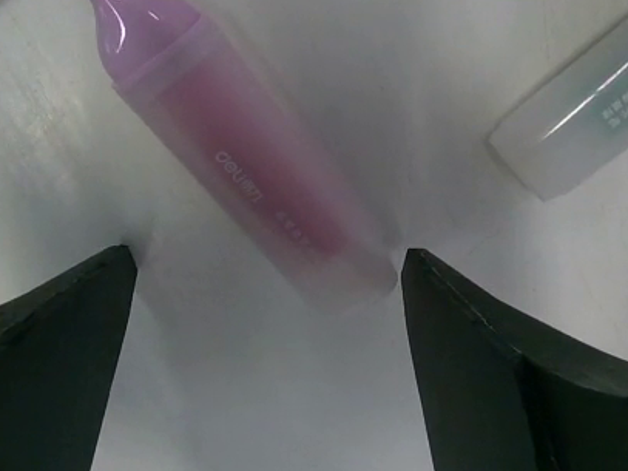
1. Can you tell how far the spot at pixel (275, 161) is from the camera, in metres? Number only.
0.13
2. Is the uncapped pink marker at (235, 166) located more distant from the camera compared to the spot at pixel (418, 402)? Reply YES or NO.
NO
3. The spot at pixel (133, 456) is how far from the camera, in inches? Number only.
7
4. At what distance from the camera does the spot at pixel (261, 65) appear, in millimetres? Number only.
124
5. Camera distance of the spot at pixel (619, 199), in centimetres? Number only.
15
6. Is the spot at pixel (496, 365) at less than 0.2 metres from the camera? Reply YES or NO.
YES
